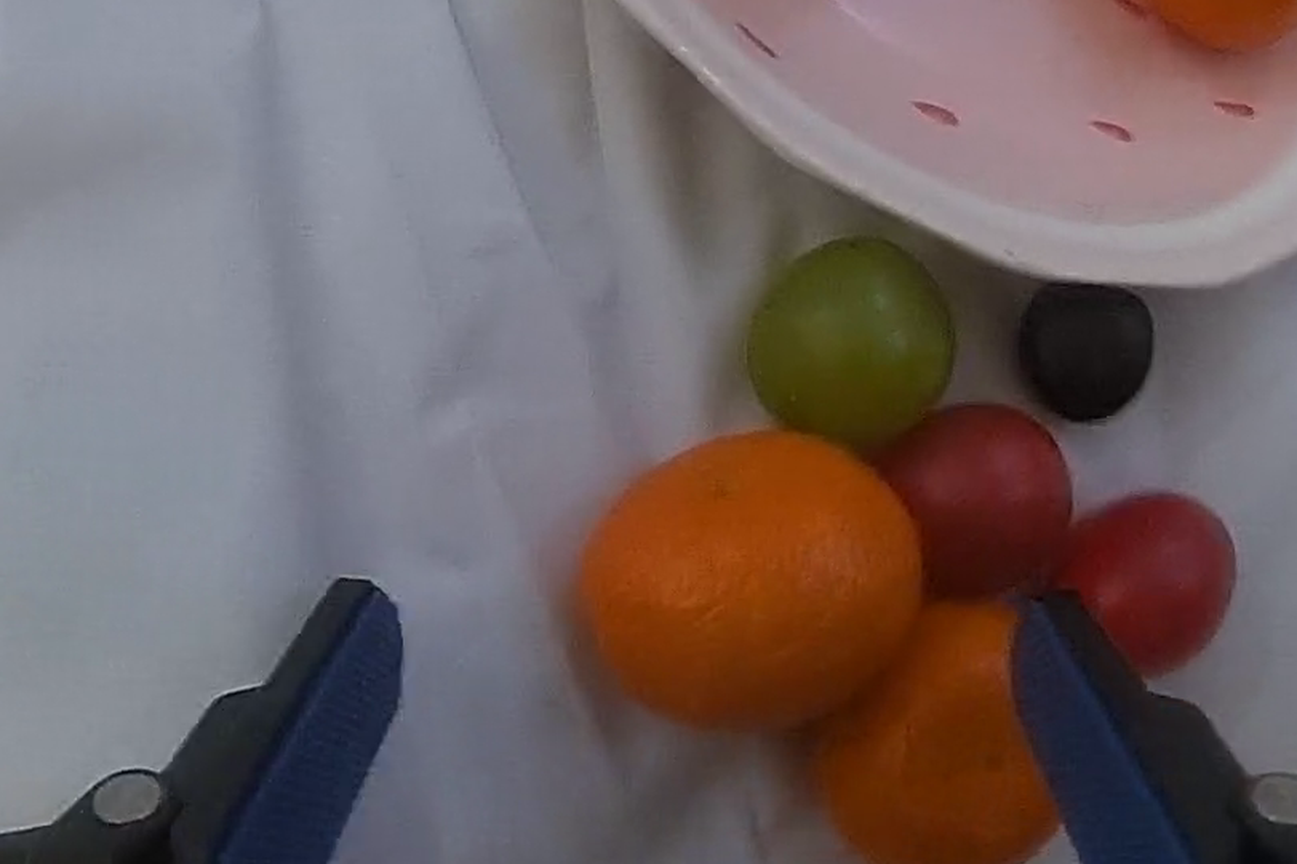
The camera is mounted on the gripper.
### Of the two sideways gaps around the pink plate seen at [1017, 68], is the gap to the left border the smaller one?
no

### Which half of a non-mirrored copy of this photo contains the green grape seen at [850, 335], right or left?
right

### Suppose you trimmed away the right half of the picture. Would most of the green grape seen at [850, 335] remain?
no

